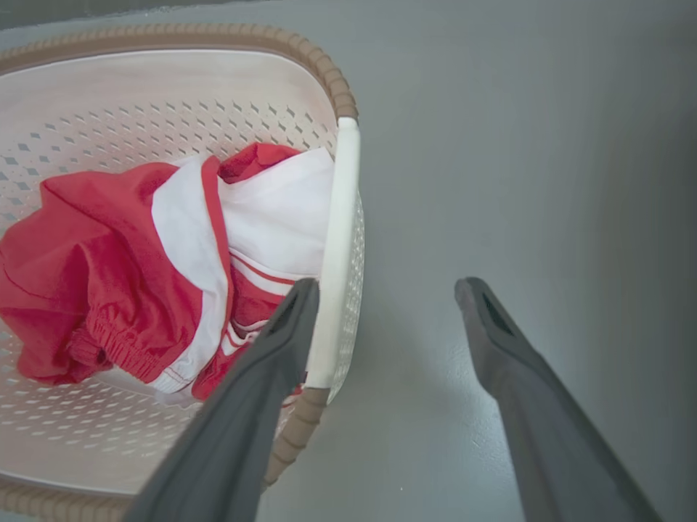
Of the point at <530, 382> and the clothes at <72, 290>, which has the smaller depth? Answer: The point at <530, 382>
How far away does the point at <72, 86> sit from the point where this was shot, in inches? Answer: Approx. 9.6 in
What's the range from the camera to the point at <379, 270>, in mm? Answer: Approx. 292 mm
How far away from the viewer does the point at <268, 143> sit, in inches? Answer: Approx. 10.3 in
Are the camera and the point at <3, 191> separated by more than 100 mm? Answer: Yes
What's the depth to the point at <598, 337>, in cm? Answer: Approx. 24.7 cm
